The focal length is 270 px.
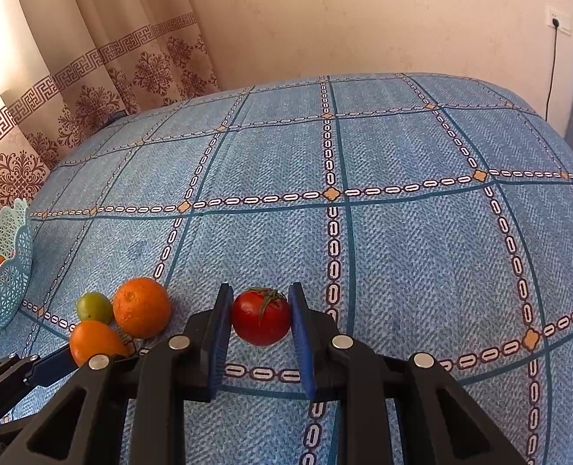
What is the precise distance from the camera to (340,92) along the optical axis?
32.5cm

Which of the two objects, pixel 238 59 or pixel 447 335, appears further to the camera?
pixel 238 59

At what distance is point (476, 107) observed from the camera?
0.240 meters

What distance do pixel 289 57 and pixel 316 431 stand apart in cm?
106.8

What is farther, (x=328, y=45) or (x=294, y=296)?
(x=328, y=45)

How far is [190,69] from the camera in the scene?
0.853 m

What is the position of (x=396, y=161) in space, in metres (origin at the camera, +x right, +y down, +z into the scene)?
(0.094, -0.059, 0.210)

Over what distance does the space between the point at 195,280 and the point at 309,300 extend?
7.9 cm

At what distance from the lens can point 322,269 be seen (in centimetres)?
16.5

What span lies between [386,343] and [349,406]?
0.084m

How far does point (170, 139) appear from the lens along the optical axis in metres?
0.312

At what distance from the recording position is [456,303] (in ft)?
0.420

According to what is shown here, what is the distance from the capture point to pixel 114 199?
25.1cm

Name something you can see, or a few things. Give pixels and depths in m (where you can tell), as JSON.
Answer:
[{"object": "red tomato", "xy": [260, 317], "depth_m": 0.109}, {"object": "basket", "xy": [1, 284]}, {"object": "blue checked cloth", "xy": [416, 240], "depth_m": 0.162}]

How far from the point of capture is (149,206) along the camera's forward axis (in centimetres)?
23.7

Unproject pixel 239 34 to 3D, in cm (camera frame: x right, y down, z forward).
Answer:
(-15.9, -74.6, 80.9)

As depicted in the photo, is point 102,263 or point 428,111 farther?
point 428,111

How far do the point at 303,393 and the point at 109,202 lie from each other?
266 millimetres
